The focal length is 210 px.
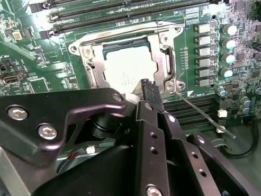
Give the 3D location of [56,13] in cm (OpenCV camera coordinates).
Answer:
(-6.0, -6.8, 17.5)

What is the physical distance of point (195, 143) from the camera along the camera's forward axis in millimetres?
106

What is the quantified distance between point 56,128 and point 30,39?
140 millimetres

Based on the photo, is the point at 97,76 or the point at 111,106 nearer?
the point at 111,106

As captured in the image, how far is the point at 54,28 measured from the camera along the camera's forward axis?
7.15 inches

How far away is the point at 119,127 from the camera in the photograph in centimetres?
11.4

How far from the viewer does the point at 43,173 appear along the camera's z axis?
70 mm

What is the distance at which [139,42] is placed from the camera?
0.187m

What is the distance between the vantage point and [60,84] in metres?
0.208

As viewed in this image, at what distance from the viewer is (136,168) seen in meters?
0.073

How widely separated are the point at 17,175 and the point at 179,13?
0.168m

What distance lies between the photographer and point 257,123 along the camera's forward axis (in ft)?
0.720

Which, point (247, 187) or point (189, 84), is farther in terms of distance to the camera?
point (189, 84)

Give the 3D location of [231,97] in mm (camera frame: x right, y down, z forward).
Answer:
(105, 0, 221)

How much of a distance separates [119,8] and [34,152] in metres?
0.142

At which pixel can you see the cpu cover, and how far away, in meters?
[164,61], 0.193 meters

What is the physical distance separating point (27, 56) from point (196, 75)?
0.159 metres

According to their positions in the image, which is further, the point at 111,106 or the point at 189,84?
the point at 189,84
